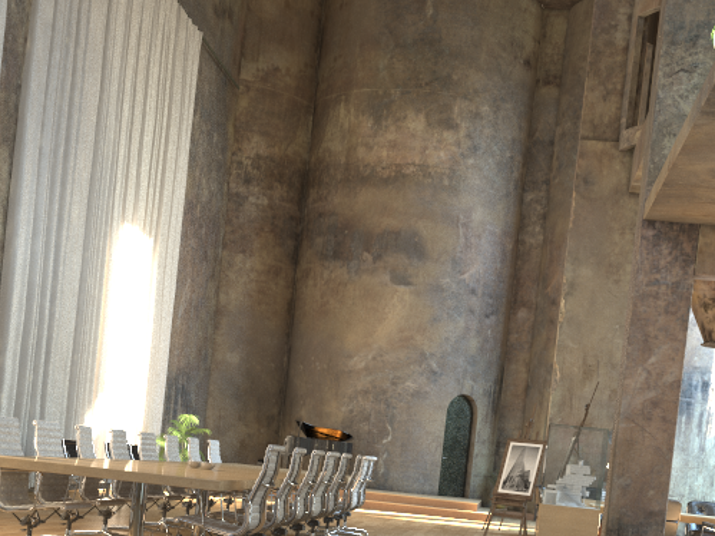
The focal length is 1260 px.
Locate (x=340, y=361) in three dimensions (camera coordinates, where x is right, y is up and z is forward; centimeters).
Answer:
(-38, -205, 2783)

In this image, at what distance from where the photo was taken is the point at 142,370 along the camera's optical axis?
22602 millimetres

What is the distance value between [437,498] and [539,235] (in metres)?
7.13

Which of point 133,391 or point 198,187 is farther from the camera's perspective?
point 198,187

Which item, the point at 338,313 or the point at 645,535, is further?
the point at 338,313

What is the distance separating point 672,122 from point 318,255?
50.6 feet

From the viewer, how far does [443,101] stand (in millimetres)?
28319

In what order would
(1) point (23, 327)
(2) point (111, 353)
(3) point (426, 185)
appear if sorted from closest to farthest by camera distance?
1. (1) point (23, 327)
2. (2) point (111, 353)
3. (3) point (426, 185)

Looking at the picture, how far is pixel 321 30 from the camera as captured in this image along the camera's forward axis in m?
30.7

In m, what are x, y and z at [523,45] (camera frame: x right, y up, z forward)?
(3.68, 4.82, 29.41)

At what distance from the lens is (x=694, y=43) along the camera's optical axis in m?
14.1

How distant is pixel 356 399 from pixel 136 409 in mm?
6543

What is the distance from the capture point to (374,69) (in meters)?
28.7

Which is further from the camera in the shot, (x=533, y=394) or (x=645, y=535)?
(x=533, y=394)

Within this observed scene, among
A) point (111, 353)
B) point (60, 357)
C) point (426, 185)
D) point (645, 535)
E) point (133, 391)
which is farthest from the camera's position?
point (426, 185)

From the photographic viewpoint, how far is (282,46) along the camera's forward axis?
29.7 meters

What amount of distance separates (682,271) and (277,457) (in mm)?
6687

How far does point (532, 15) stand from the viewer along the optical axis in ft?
97.4

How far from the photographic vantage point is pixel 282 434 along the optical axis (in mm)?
29041

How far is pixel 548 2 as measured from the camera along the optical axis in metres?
29.9

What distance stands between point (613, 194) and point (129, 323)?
27.4 ft

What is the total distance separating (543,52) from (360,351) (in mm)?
8204

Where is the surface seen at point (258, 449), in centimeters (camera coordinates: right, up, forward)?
(-227, -412, 2870)
